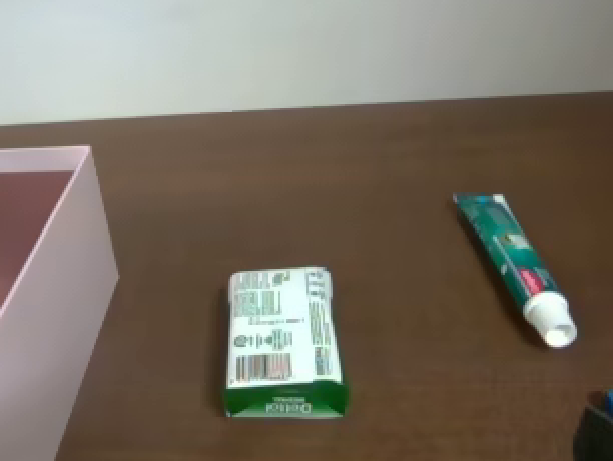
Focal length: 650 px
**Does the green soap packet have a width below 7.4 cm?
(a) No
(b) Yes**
b

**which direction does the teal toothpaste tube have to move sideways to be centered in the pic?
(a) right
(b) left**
b

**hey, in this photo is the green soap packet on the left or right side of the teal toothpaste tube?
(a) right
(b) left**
b

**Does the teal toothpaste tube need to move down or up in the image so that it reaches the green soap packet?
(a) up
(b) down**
b

